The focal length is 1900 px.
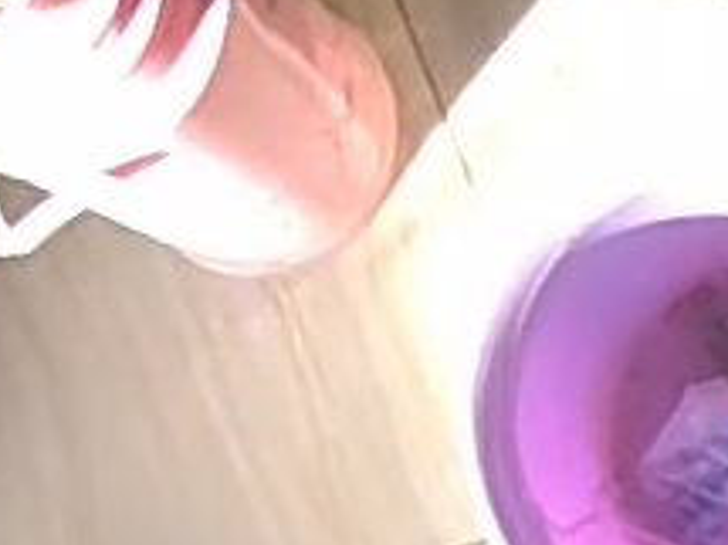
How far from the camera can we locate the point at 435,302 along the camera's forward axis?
107.3 cm

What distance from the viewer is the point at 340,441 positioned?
3.569 ft

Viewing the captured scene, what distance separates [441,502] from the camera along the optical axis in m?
1.059

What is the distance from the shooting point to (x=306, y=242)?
3.613ft

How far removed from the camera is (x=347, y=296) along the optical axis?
3.576 ft

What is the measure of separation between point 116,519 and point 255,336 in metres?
0.134

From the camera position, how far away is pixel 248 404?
3.628 ft

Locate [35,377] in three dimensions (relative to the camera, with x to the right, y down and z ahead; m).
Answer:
(-0.188, 0.062, 1.133)

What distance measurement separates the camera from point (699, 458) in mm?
995

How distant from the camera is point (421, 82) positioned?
1096mm

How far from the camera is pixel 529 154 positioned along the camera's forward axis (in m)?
1.063

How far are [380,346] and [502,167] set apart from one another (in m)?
0.123

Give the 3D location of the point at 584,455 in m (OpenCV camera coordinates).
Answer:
(0.113, 0.094, 0.978)

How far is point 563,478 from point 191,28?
28.2 cm

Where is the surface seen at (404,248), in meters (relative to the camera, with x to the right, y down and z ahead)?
(0.023, -0.013, 1.083)
